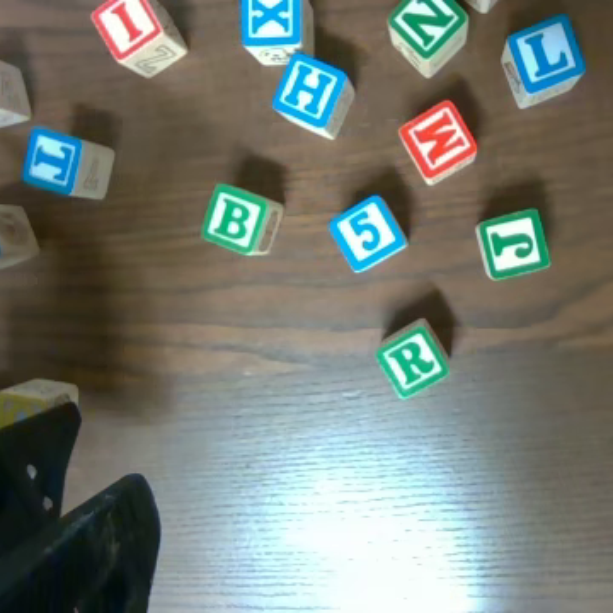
### Compute the depth of the blue block at pixel column 366, row 230 in camera coordinates. Give it in centimetres. Tell me briefly.
Depth: 28.2 cm.

### Width of the blue block at pixel column 366, row 230 please. Give it in centimetres. Tell me briefly.
About 3.0 cm across.

### What would you say the width of the green block at pixel column 412, row 356 is (centimetres)? Tell me briefly.
About 3.2 cm.

### Need depth of the green block at pixel column 412, row 356 from the camera. Give it in centimetres. Tell me briefly.
Close to 28.7 cm.

### To grasp the green-lettered cube at pixel column 242, row 223, what opening width is needed (centimetres)? Answer in a sentence.
It measures about 3.6 cm.

